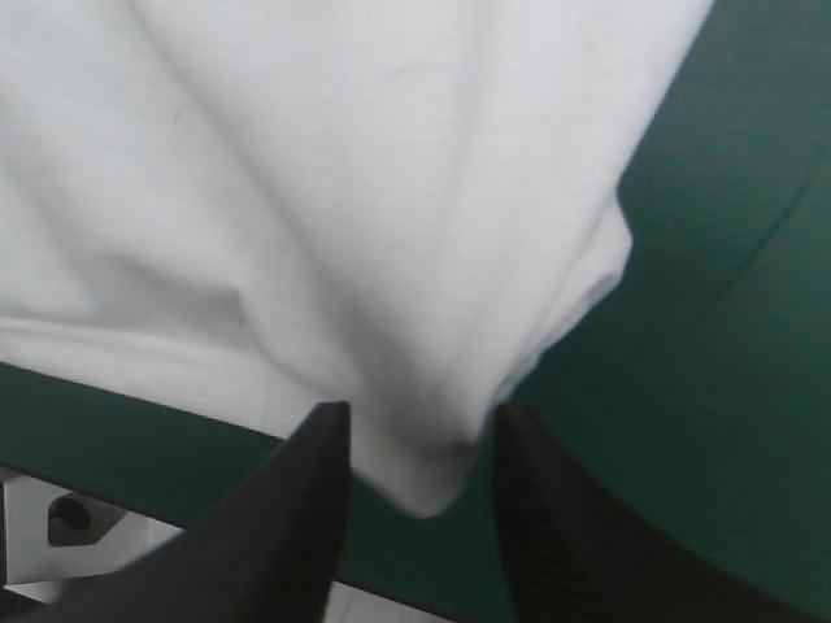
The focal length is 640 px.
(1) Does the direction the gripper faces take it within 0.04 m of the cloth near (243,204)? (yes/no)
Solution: no
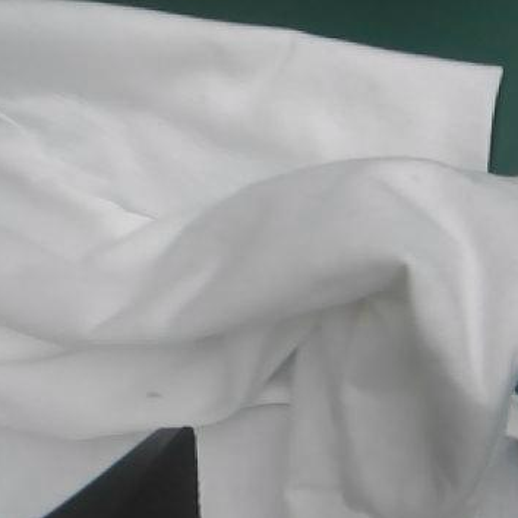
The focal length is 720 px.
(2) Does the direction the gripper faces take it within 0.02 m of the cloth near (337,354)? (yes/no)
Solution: no
